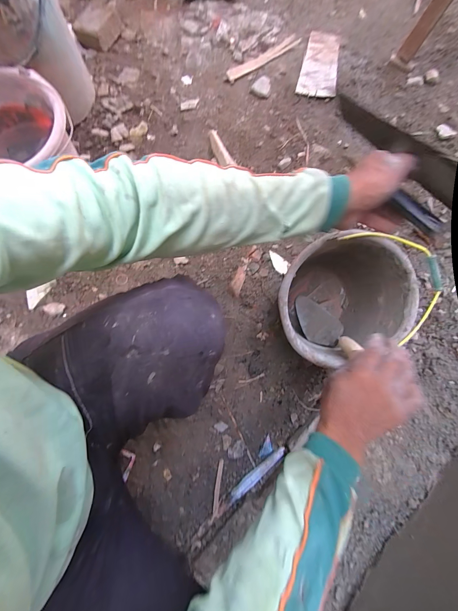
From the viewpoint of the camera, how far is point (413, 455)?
2.012ft

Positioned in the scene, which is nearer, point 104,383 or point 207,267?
point 104,383

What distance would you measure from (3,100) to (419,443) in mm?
1296

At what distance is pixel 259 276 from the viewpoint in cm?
74.5

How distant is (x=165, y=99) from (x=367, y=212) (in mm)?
842

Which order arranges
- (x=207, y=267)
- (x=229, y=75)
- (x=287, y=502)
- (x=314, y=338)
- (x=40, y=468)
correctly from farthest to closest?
(x=229, y=75)
(x=207, y=267)
(x=314, y=338)
(x=287, y=502)
(x=40, y=468)

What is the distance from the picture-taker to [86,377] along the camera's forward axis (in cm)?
31.0

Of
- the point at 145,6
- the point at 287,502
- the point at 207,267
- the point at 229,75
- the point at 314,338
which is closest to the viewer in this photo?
the point at 287,502

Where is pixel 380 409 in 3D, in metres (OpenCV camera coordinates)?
(0.186, 0.128, 0.324)

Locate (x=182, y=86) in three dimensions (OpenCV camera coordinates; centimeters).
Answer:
(-15.5, -73.6, 88.6)

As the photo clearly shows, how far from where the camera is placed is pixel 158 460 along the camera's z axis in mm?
636

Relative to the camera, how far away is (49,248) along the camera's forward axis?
0.644ft

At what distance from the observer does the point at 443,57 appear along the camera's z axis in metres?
0.990

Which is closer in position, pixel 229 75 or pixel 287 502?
pixel 287 502

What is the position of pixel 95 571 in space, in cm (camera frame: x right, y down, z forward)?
(-16.0, 31.8, 31.5)

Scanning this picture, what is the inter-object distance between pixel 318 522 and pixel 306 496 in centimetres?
2.2

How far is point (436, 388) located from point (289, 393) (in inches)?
15.29

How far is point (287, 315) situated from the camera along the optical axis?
519 mm

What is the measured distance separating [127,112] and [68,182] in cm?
84.6

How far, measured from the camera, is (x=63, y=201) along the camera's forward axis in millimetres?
200

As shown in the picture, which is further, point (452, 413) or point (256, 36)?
point (256, 36)

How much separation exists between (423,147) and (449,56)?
1192mm

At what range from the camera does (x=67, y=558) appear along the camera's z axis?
28.9 centimetres
